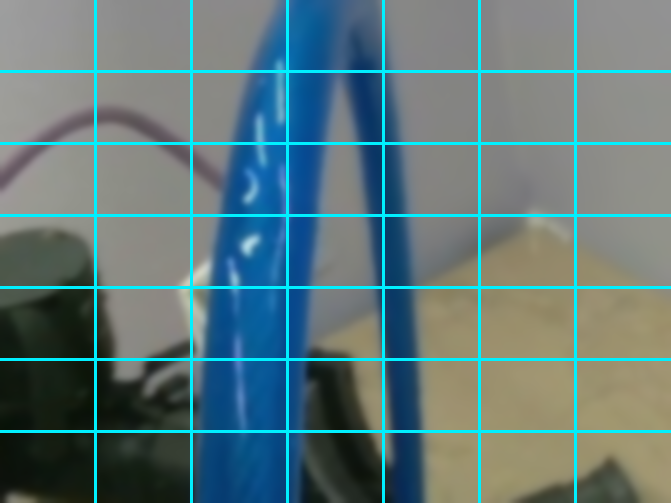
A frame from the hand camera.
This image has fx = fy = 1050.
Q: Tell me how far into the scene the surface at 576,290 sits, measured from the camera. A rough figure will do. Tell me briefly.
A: The camera is 924 mm from the surface at 576,290.
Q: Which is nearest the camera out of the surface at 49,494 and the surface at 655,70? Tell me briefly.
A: The closer one is the surface at 49,494.
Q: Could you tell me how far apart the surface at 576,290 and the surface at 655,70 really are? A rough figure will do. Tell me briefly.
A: 207 mm or so.
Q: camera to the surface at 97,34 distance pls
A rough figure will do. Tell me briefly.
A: Around 784 mm.
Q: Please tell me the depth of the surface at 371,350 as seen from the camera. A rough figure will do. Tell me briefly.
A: Around 924 mm.
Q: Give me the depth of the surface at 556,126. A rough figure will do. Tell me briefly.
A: Depth: 944 mm.
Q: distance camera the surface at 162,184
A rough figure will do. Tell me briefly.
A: Estimated at 852 mm.
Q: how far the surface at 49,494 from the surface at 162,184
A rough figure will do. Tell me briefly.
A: 461 mm
